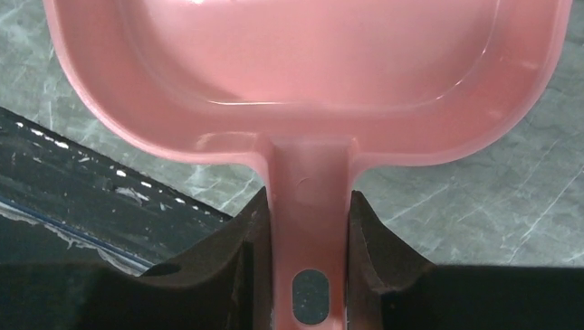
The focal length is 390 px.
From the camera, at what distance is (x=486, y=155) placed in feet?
0.677

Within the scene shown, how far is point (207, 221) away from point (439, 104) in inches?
6.71

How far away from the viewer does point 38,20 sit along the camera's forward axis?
0.697 feet

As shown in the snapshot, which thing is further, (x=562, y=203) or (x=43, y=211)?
(x=43, y=211)

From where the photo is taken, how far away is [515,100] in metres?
0.111

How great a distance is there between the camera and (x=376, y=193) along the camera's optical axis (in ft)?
0.750

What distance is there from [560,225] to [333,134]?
0.588ft

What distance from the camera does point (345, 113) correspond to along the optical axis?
5.58 inches

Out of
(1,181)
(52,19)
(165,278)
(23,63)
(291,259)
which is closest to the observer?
(165,278)

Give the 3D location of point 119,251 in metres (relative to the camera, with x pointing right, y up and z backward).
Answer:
(-0.115, -0.058, -0.278)

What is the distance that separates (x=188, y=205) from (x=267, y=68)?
0.453 feet

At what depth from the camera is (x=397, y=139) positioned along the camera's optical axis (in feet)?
0.408

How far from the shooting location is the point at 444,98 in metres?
0.136

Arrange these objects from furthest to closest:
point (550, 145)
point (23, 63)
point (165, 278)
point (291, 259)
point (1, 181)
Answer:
point (1, 181) > point (23, 63) > point (550, 145) > point (291, 259) > point (165, 278)

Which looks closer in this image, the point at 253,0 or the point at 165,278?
the point at 165,278

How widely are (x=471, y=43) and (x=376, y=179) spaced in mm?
106

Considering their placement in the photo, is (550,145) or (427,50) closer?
(427,50)

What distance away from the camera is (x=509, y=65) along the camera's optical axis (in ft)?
0.395

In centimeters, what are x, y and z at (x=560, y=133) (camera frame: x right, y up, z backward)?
(14.2, 1.7, -19.4)

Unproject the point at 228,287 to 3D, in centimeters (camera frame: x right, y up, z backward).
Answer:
(-1.1, -2.2, -7.5)

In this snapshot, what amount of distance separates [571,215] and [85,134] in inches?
11.37

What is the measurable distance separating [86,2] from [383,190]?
0.557 feet

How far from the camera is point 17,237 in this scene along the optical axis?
0.922 feet
